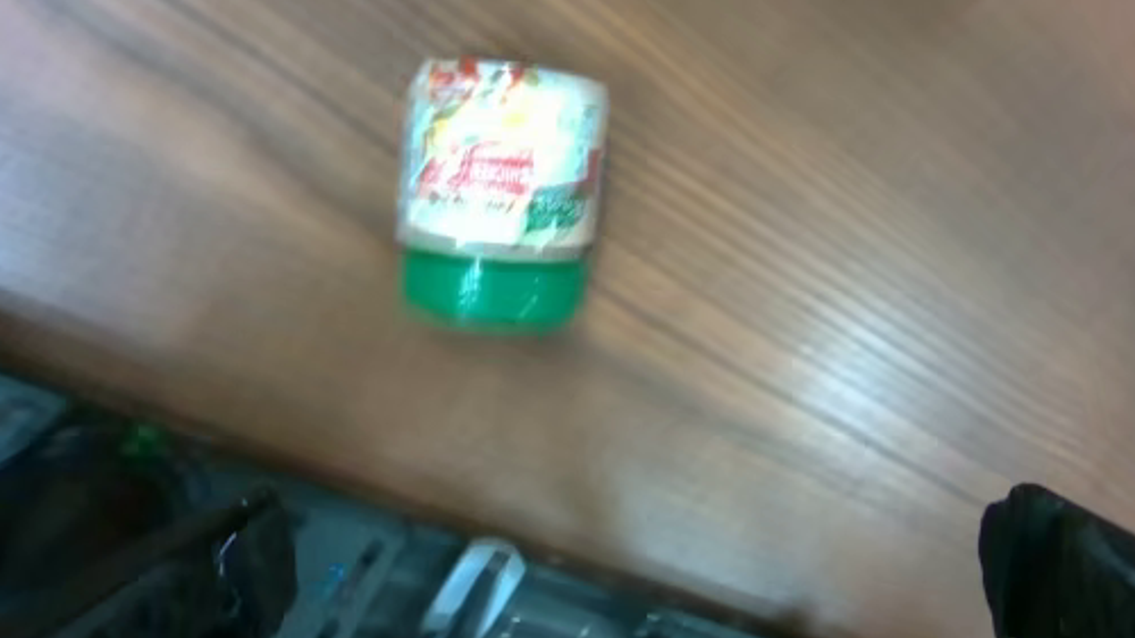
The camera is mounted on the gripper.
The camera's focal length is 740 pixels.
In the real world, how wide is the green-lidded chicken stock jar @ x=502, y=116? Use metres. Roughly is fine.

Roughly 0.07 metres

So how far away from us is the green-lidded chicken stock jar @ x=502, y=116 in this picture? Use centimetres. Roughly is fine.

Roughly 23 centimetres

